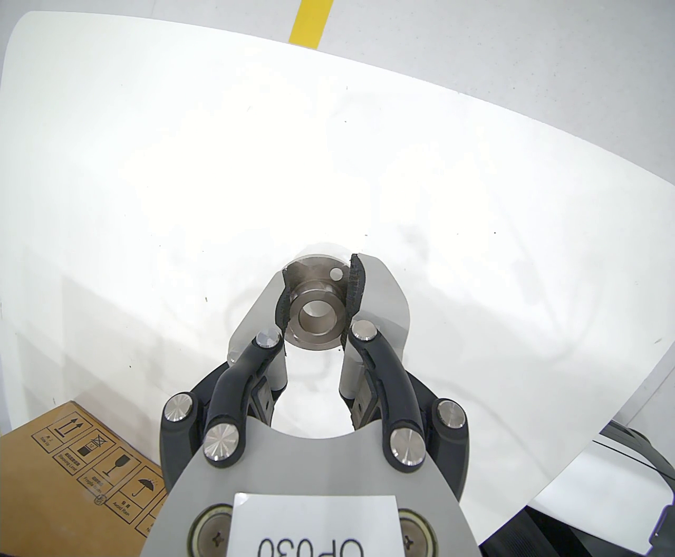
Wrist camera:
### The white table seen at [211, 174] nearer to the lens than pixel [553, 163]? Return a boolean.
False

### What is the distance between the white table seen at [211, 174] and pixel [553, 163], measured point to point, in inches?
Approx. 8 inches

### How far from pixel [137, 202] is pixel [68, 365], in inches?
Approx. 9 inches

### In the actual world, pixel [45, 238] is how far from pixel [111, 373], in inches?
Approx. 6 inches

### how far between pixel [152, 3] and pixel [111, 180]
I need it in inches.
Approx. 47 inches

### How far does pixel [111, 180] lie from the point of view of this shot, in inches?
Approx. 8 inches

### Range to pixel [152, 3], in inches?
Approx. 33 inches

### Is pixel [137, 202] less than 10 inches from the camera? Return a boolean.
True

